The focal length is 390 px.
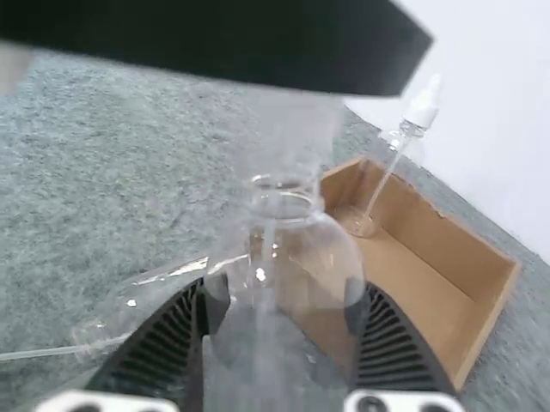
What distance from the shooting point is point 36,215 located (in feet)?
0.84

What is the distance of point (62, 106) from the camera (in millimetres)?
350

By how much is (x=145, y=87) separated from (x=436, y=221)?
1.070ft

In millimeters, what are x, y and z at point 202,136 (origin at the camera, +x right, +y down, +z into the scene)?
(-81, -70, 386)

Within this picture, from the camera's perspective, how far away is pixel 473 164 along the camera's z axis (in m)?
0.46

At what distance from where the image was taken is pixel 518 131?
41.8cm

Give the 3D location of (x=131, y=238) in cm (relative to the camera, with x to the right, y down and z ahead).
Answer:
(-10.4, 2.2, 26.6)

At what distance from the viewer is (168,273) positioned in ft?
0.84

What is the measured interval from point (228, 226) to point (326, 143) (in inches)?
8.07

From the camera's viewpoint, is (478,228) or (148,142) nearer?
(148,142)

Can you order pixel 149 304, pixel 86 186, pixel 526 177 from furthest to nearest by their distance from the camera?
pixel 526 177
pixel 86 186
pixel 149 304

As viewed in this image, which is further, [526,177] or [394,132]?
[526,177]

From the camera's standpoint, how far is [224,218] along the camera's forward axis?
31.0cm

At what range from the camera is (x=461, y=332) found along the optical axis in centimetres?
28.2

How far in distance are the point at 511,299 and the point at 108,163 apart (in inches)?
14.60

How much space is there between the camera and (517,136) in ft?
1.38

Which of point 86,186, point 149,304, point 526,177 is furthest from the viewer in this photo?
point 526,177

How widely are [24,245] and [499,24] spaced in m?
0.47

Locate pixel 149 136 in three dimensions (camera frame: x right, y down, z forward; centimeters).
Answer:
(-12.4, -6.5, 35.8)

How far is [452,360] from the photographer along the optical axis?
240 millimetres

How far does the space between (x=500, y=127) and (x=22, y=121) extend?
46.7 cm

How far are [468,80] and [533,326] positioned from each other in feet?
0.89

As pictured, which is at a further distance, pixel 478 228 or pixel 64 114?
pixel 478 228
